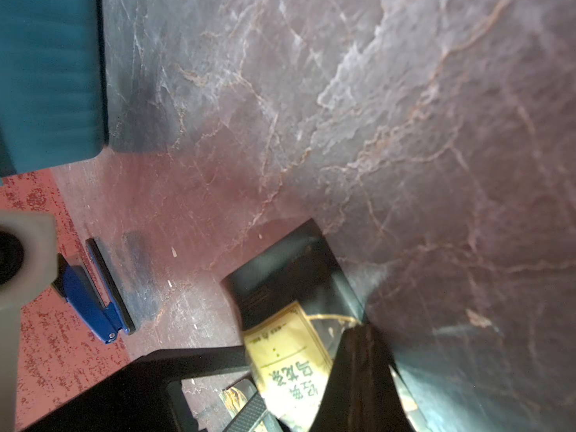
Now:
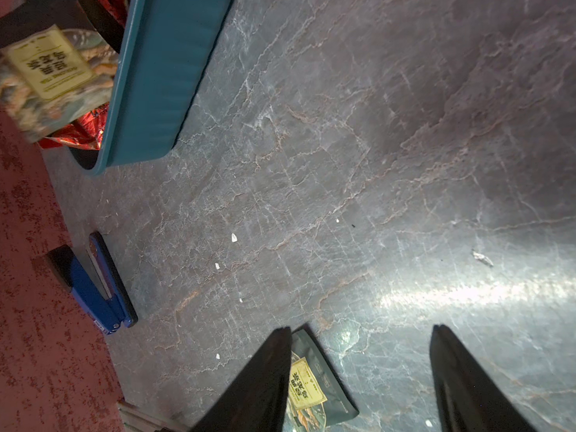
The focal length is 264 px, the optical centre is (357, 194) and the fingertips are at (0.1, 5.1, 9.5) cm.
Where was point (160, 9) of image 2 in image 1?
out of view
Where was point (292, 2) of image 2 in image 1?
out of view
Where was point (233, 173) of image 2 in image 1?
[154, 170]
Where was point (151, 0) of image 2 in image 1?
out of view
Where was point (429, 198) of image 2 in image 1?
[377, 200]
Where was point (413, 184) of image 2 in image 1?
[346, 174]
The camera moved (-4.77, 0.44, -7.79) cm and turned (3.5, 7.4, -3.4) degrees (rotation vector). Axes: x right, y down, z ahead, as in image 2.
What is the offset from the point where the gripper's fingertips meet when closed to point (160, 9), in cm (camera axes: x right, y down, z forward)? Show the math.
Match in image 1: out of view, so can't triangulate
Estimated depth ≈ 16.6 cm
Right of the camera ≈ -12.4 cm
Down from the camera ≈ -10.8 cm
Offset = (right, down, depth) - fingertips = (-12.4, -10.8, 16.6) - (0.1, 5.1, 9.5) = (-12.5, -15.9, 7.1) cm
Between the fingers? no
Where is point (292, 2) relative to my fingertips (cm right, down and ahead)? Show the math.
Match in image 1: out of view, so can't triangulate
Estimated depth ≈ 18.0 cm
Right of the camera ≈ -4.5 cm
Down from the camera ≈ -12.2 cm
Offset = (right, down, depth) - fingertips = (-4.5, -12.2, 18.0) - (0.1, 5.1, 9.5) = (-4.6, -17.3, 8.5) cm
Between the fingers? no
